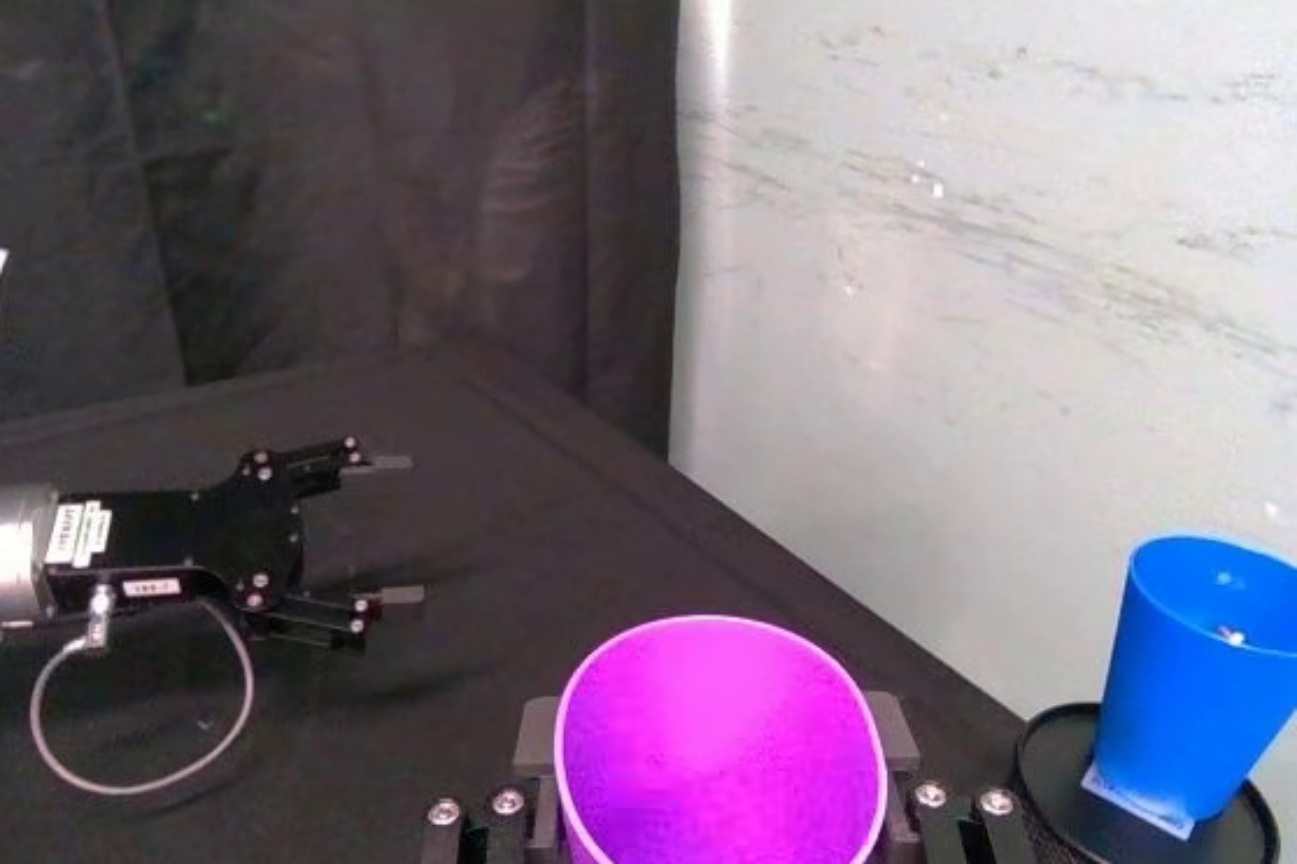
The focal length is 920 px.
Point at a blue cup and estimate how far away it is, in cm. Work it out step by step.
Location: (1170, 702)
Edge pixels: (1106, 780), (1270, 557)
Span in the image = sqrt((1270 - 1106)**2 + (780 - 557)**2) = 277 px
Real span ~ 9.5 cm
Depth = focal length * real span / span in the image = 920 * 9.5 / 277 = 31.6 cm
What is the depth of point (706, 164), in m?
1.03
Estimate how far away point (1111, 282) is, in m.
0.66
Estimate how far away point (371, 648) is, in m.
0.51
